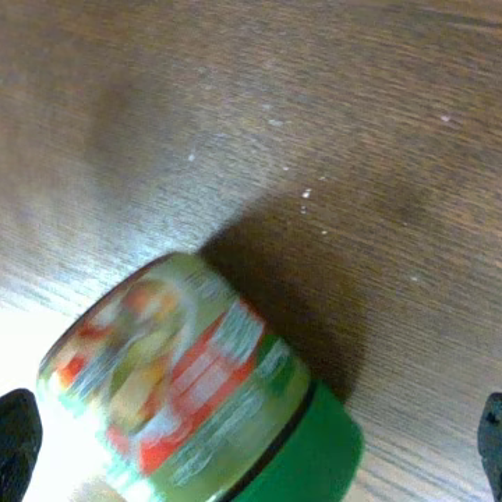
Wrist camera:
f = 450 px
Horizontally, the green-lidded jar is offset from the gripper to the left.
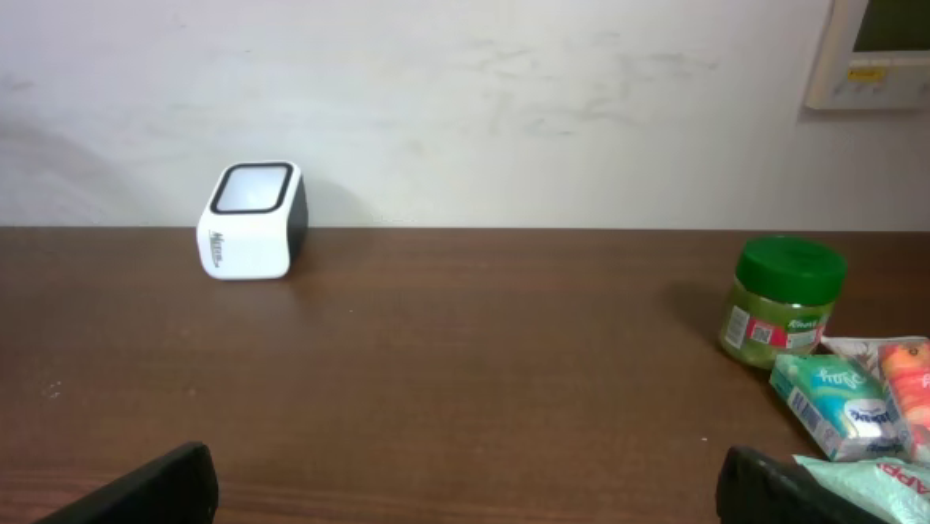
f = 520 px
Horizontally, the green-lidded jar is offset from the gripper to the right.
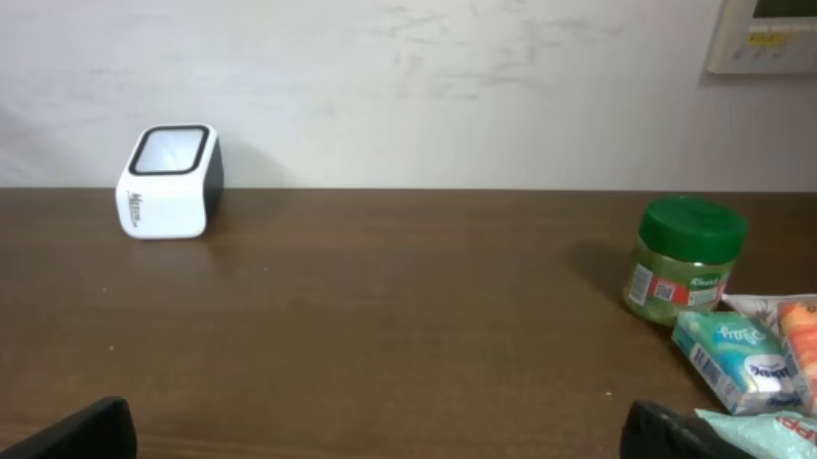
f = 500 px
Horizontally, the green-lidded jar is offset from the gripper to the right.
